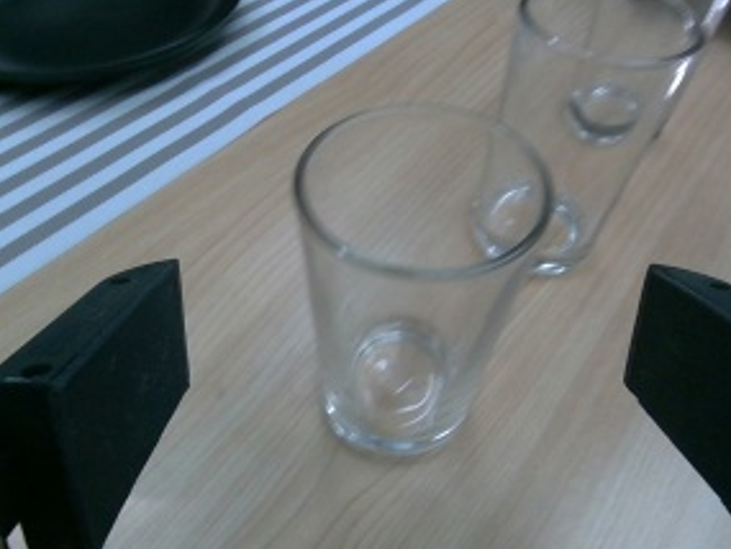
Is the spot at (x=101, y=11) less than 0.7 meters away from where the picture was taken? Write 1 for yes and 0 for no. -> 1
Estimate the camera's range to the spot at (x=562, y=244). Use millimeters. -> 245 millimeters
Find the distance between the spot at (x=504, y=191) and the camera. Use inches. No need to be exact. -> 6 inches
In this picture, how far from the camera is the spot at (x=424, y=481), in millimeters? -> 200 millimeters
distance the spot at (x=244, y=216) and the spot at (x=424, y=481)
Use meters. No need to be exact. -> 0.16 meters
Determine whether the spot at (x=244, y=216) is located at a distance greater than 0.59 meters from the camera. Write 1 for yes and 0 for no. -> 0
